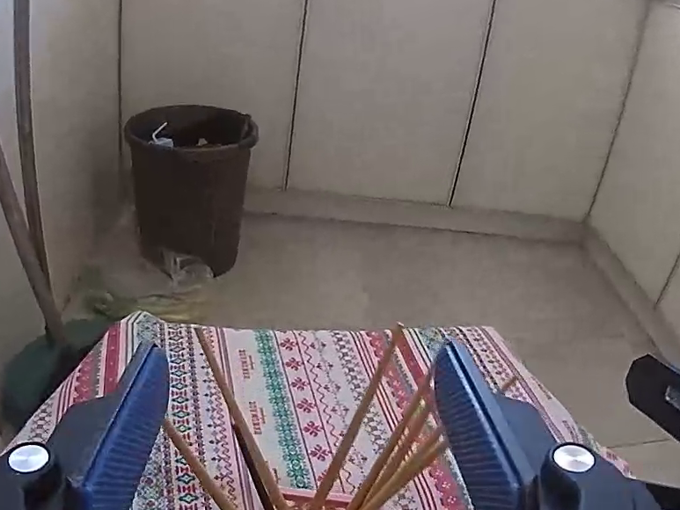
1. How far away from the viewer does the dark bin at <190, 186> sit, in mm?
~960 mm.
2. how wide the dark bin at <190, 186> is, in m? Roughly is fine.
~0.22 m.
